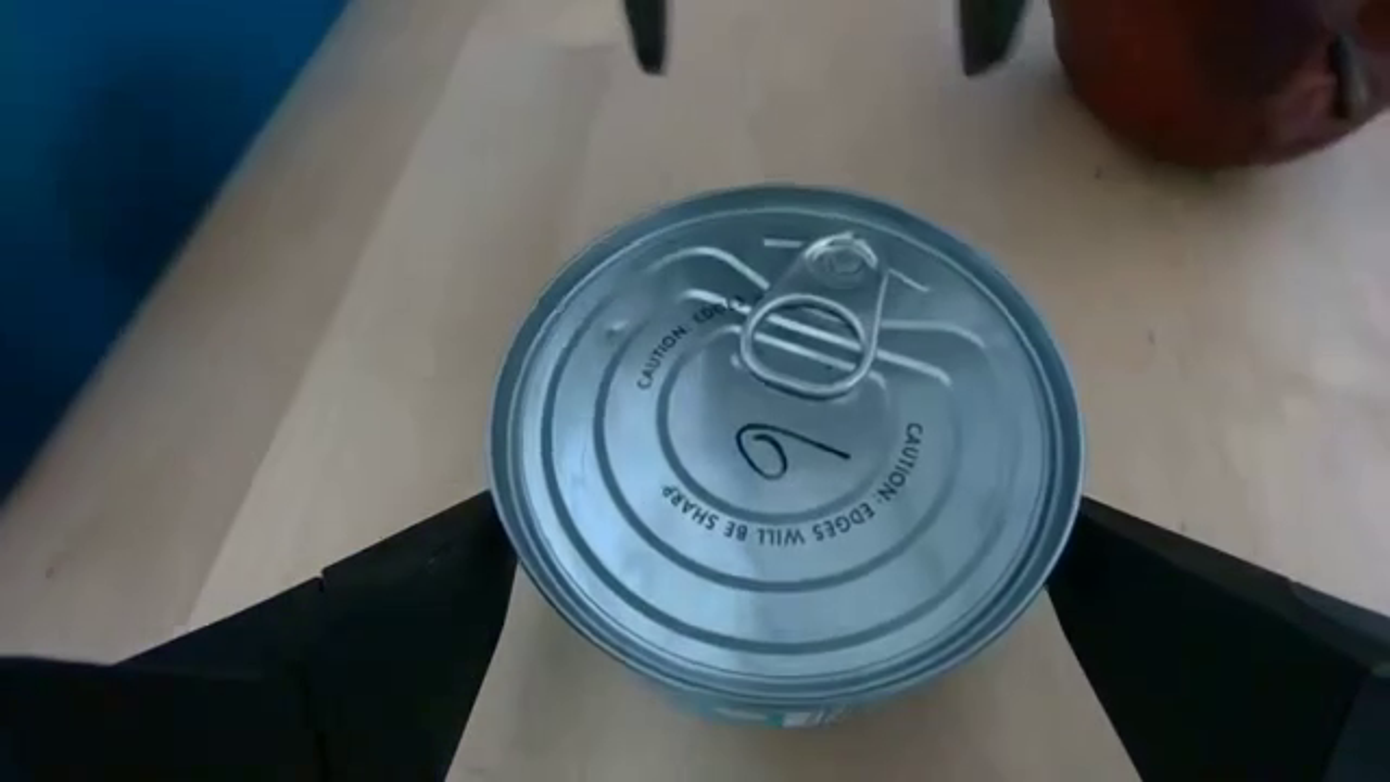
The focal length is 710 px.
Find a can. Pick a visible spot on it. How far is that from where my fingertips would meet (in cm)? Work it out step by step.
Where the fingertips would meet: at (766, 519), depth ~ 11.0 cm
Can: at (789, 455), depth ~ 8.8 cm
Ahead = object depth - fingertip depth = 8.8 - 11.0 = -2.2 cm
Right of the fingertips ~ 0.1 cm
Down from the fingertips ~ -1.2 cm
Distance = sqrt(ahead**2 + right**2 + down**2) = sqrt((-2.2)**2 + 0.1**2 + (-1.2)**2) = 2.5 cm
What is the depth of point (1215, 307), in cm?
15.1
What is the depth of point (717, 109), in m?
0.192
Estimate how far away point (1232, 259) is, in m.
0.158
